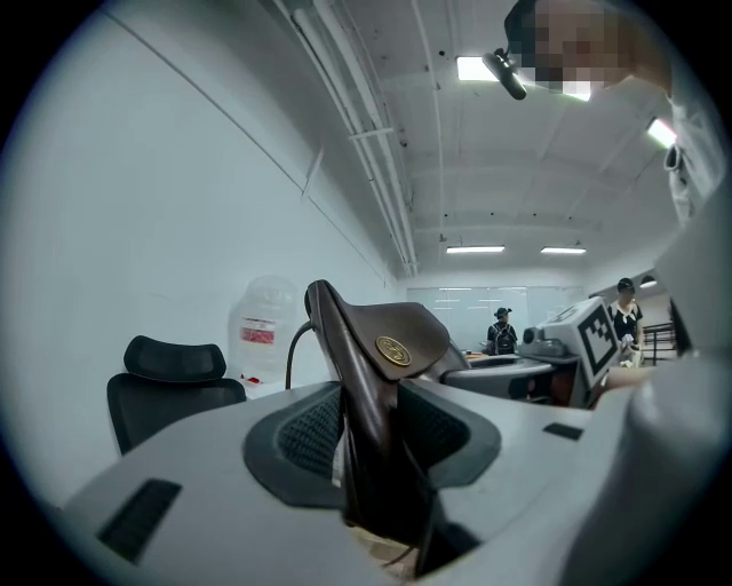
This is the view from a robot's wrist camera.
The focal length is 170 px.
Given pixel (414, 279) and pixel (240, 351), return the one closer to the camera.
pixel (240, 351)
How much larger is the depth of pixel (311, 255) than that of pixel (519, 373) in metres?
1.242 metres
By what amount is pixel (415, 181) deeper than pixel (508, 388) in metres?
2.662 metres
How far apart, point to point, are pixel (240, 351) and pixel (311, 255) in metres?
0.910 metres
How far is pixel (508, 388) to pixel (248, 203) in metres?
1.173 metres
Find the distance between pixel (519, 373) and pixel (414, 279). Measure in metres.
4.795 metres
